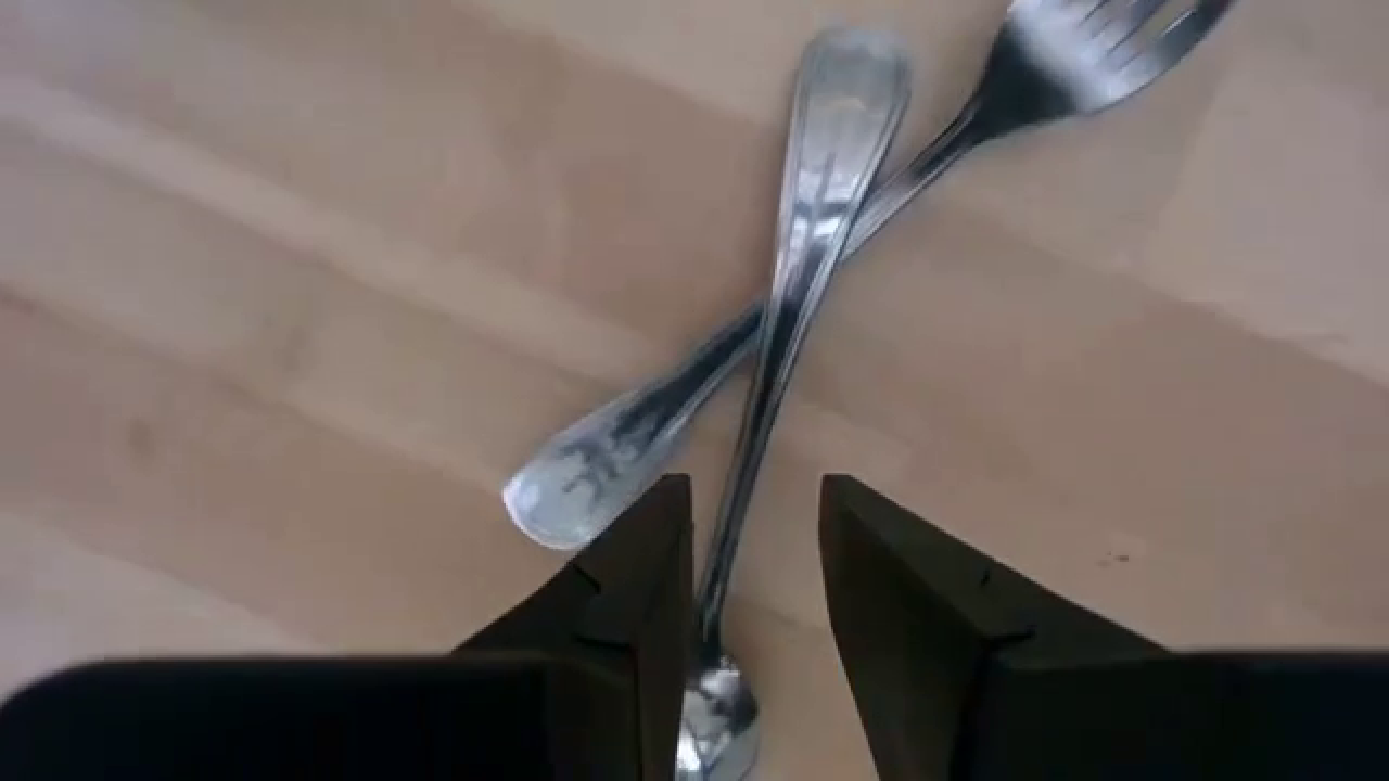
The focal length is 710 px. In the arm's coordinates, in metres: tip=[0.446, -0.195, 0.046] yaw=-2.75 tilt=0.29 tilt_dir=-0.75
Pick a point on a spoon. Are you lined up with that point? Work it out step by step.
Spoon: pixel (814, 198)
Where the gripper would land: (769, 457)
Error right in the picture ≈ 0.009 m
Error up in the picture ≈ 0.055 m
Picture right, in the arm's axes = (cos(yaw), sin(yaw)) = (cos(-2.75), sin(-2.75)) = (-0.924, -0.382)
Picture up, in the arm's axes = (-sin(yaw), cos(yaw)) = (0.382, -0.924)
Move = error right · picture right + error up · picture up = 0.009 · (-0.924, -0.382) + 0.055 · (0.382, -0.924) = (0.013, -0.054) m
New position = tip + move = (0.446, -0.195) + (0.013, -0.054) = (0.459, -0.249) m
Distance to move = √(0.013² + (-0.054)²) = 0.056 m
Lined up (within 0.02 m)? 0.056 ≥ 0.02, so no
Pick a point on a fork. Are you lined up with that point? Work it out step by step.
Fork: pixel (1042, 77)
Where the gripper would land: (769, 457)
Error right in the picture ≈ 0.051 m
Error up in the picture ≈ 0.075 m
Picture right, in the arm's axes = (cos(yaw), sin(yaw)) = (cos(-2.75), sin(-2.75)) = (-0.924, -0.382)
Picture up, in the arm's axes = (-sin(yaw), cos(yaw)) = (0.382, -0.924)
Move = error right · picture right + error up · picture up = 0.051 · (-0.924, -0.382) + 0.075 · (0.382, -0.924) = (-0.018, -0.089) m
New position = tip + move = (0.446, -0.195) + (-0.018, -0.089) = (0.428, -0.284) m
Distance to move = √((-0.018)² + (-0.089)²) = 0.091 m
Lined up (within 0.02 m)? 0.091 ≥ 0.02, so no
